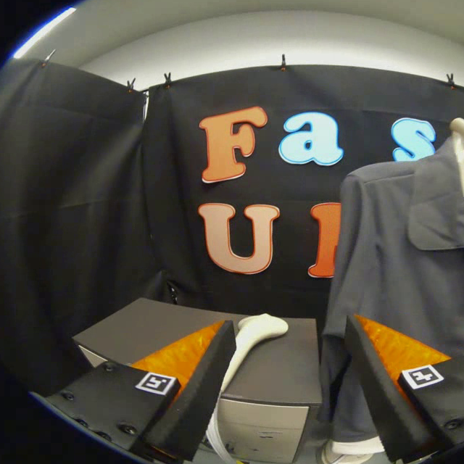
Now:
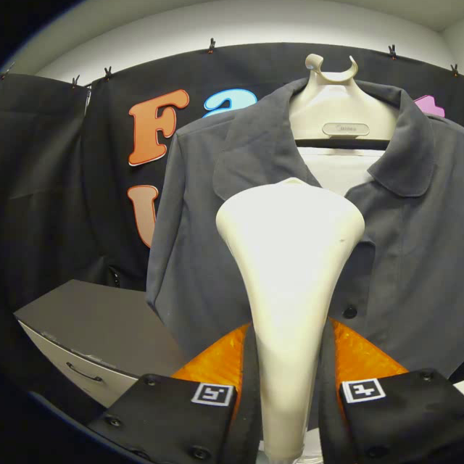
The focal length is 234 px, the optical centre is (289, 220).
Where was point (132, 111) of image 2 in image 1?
[203, 124]
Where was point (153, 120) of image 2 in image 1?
[229, 137]
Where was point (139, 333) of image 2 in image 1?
[257, 361]
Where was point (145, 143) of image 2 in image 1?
[220, 160]
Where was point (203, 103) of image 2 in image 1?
[282, 124]
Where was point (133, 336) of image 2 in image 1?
[252, 365]
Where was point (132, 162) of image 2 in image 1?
[206, 178]
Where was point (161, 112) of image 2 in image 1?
[237, 129]
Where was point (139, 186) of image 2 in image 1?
[213, 204]
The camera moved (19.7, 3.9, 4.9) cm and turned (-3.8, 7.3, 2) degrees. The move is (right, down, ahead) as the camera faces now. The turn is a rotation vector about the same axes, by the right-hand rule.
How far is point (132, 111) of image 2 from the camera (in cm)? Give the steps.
Match in image 1: (203, 124)
Lens distortion: too large to triangulate
Estimated depth ≈ 74.9 cm
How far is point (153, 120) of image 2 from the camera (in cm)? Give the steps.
Match in image 1: (229, 137)
Lens distortion: too large to triangulate
Estimated depth ≈ 77.8 cm
